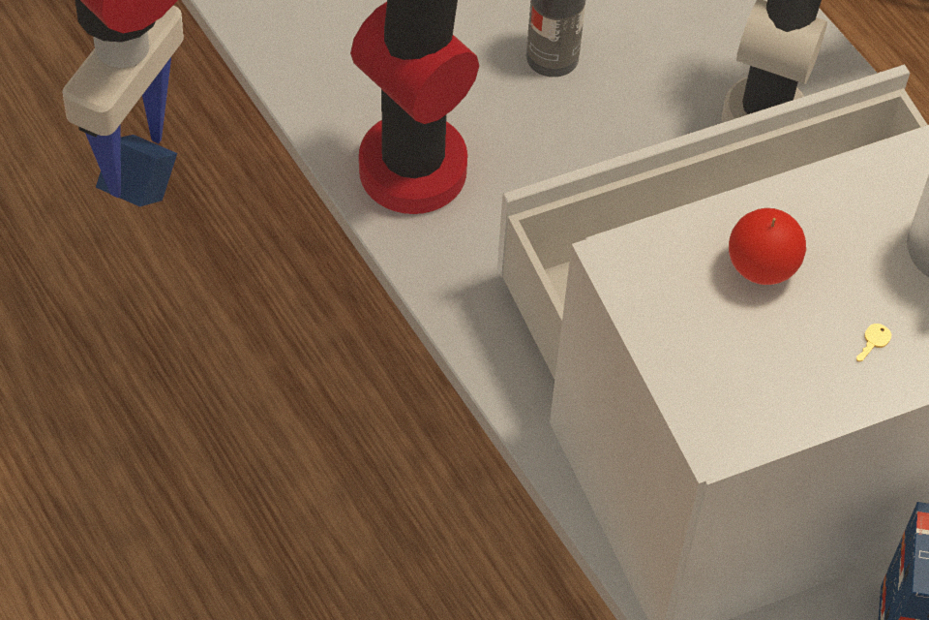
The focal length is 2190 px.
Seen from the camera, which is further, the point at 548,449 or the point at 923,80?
the point at 923,80

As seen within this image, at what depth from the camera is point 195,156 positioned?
3.31 meters

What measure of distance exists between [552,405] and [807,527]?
0.31 m

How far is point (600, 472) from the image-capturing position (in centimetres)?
209.0

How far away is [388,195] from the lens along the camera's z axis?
7.615ft

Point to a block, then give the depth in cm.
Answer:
[142, 170], 196.8 cm

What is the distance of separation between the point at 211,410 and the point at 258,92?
0.76 metres

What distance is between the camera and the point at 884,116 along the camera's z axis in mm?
2314

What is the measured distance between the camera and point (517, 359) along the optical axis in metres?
2.25

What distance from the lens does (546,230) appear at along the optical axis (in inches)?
87.74

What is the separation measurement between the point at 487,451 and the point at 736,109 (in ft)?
2.69

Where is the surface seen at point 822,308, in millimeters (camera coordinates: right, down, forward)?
(313, -1, 1915)

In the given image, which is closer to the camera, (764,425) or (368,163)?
(764,425)

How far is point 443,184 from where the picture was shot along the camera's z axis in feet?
7.62

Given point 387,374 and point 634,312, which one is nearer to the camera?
point 634,312

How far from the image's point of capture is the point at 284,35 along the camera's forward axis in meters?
2.47

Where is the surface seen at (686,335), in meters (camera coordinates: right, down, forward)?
(0.193, 0.022, 1.896)

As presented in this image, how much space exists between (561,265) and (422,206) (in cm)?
16.4
